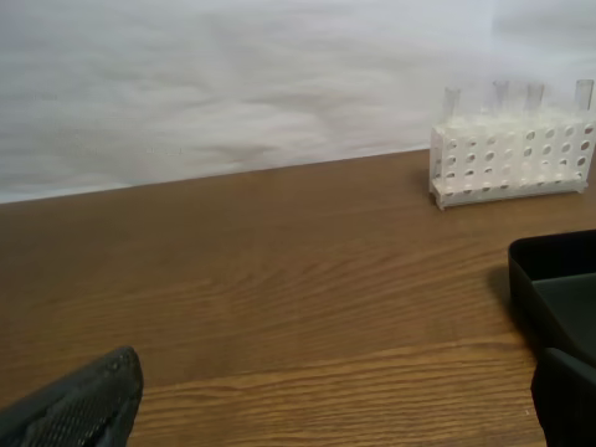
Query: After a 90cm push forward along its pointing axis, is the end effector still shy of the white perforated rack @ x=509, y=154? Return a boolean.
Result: False
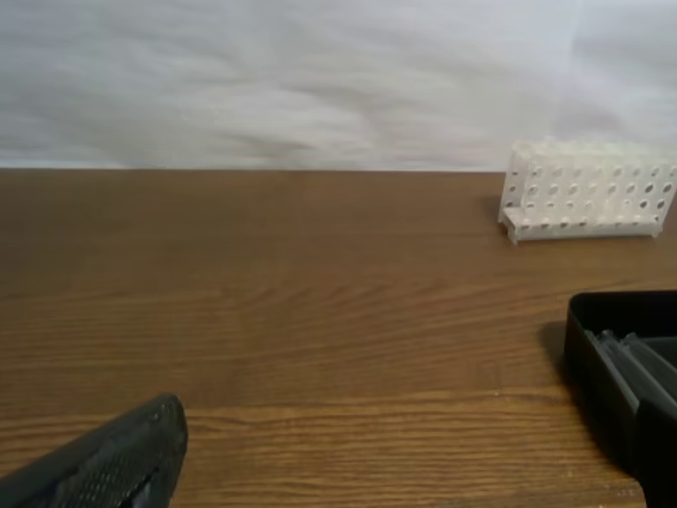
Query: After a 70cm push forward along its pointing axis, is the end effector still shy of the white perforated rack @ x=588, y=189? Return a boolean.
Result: False
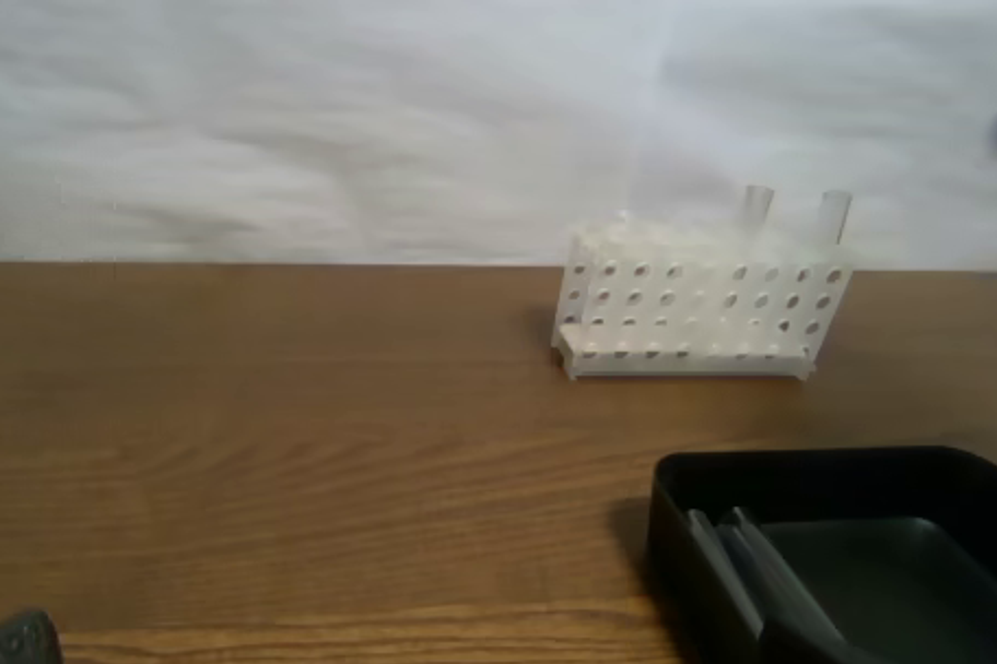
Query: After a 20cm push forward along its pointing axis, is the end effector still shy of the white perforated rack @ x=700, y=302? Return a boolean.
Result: True
